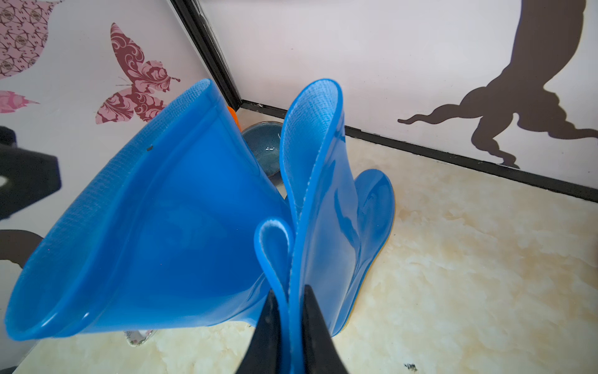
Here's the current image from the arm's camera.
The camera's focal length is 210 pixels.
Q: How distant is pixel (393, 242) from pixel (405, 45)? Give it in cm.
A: 27.7
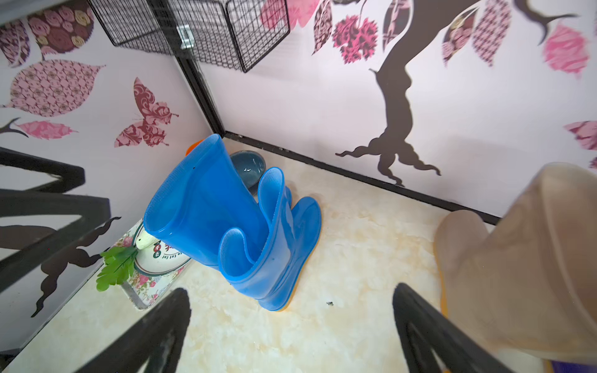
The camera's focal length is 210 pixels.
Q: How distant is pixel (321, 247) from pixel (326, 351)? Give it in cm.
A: 17.5
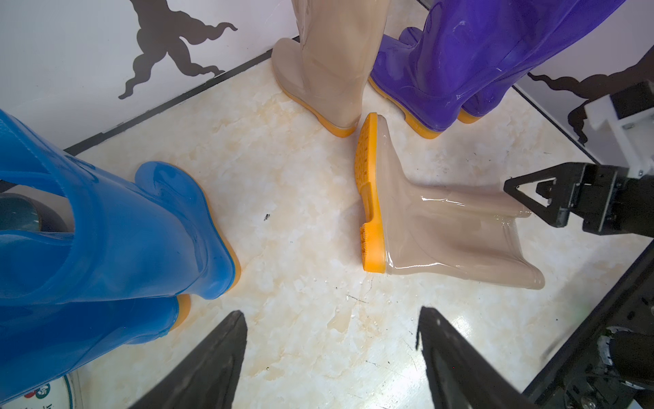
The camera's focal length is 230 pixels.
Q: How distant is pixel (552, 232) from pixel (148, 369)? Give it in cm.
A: 66.4
